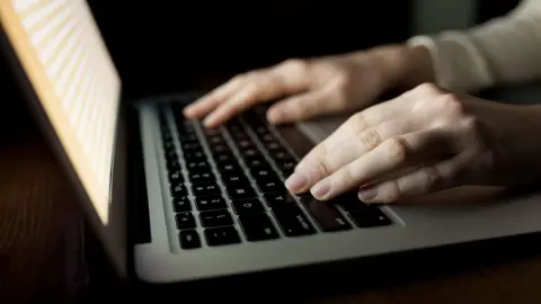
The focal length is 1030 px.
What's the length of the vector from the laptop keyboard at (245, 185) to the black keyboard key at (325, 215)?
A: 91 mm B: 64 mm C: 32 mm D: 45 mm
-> B
